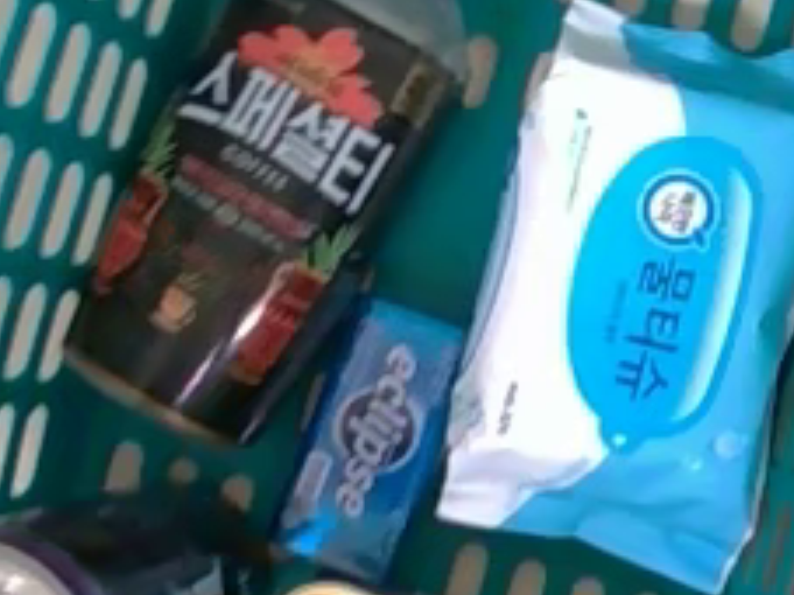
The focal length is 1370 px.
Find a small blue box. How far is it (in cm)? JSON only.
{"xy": [379, 428], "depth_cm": 38.5}
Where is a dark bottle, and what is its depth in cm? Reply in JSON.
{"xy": [278, 159], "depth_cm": 34.3}
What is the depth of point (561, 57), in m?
0.36
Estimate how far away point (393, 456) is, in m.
0.38
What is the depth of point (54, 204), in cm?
35.7
